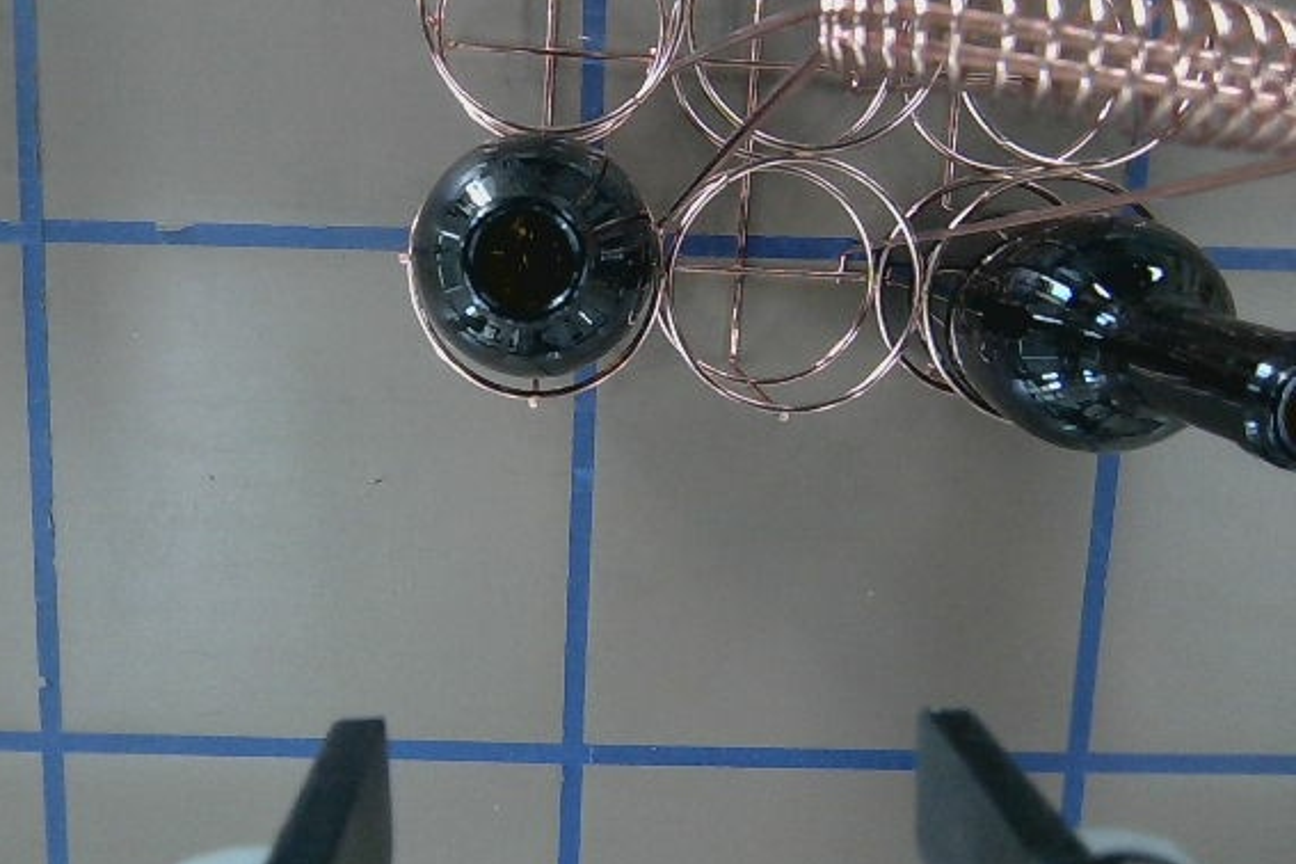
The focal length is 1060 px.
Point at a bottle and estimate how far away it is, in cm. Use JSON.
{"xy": [536, 248], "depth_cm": 21.1}
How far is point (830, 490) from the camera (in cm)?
47.9
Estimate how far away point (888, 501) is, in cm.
48.0
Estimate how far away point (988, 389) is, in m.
0.33
